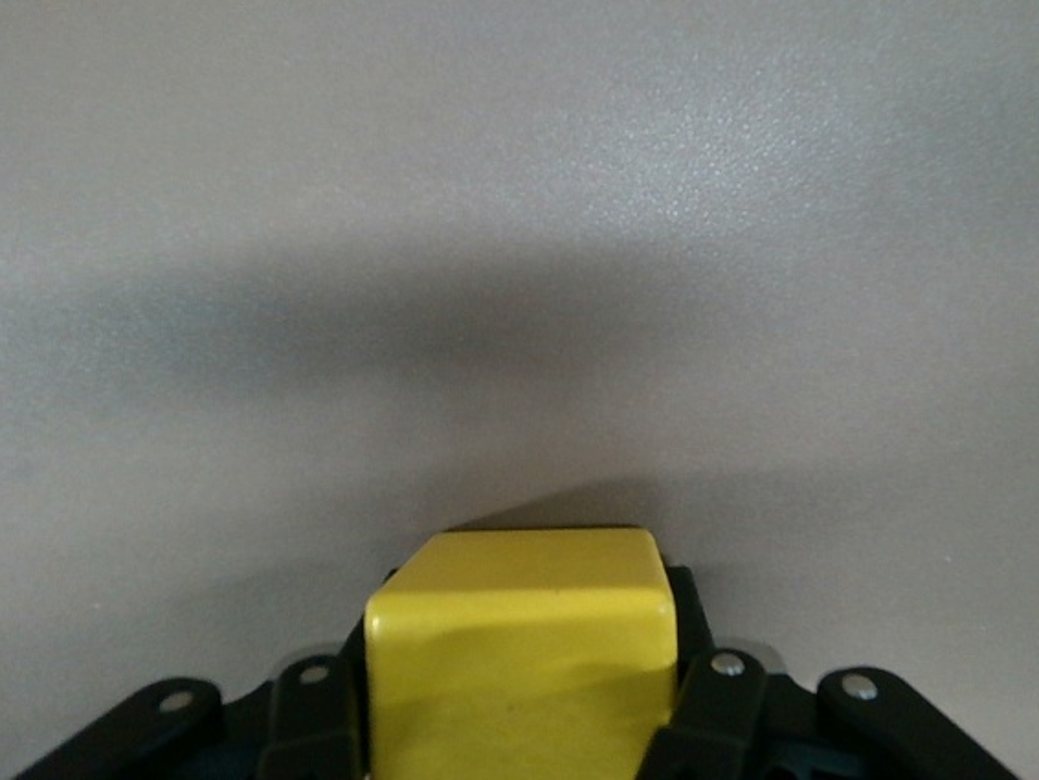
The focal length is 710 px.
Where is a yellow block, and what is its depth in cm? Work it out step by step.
Position in the image: (522, 646)
Edge pixels: (368, 654), (676, 654)
Apparent size = 676 − 368 = 308 px
Actual size ≈ 4.9 cm
Distance from the camera = focal length × actual size ÷ apparent size = 710 × 4.9 ÷ 308 = 11.3 cm
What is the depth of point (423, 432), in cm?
15.4
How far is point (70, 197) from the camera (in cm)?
14.6
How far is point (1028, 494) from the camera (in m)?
0.158
